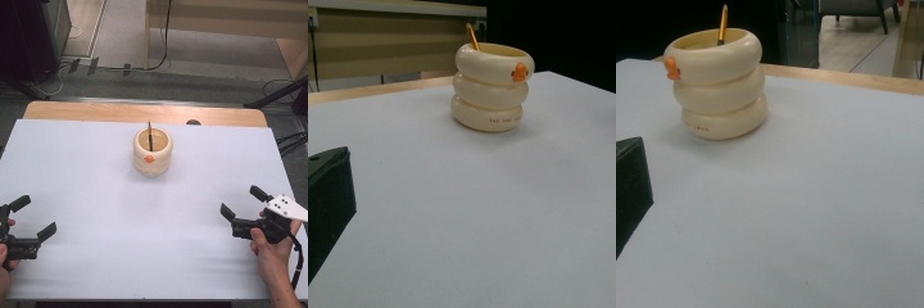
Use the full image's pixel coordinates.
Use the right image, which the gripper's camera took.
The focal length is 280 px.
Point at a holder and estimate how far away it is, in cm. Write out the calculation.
Location: (716, 91)
Edge pixels: (674, 89), (764, 79)
Size in pixels = √((764 - 674)² + (89 - 79)²) = 91 px
True size ≈ 9.5 cm
Depth = focal length × true size / size in pixels = 280 × 9.5 / 91 = 29.2 cm
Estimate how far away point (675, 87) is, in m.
0.30
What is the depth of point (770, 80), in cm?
44.5
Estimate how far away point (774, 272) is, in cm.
17.7
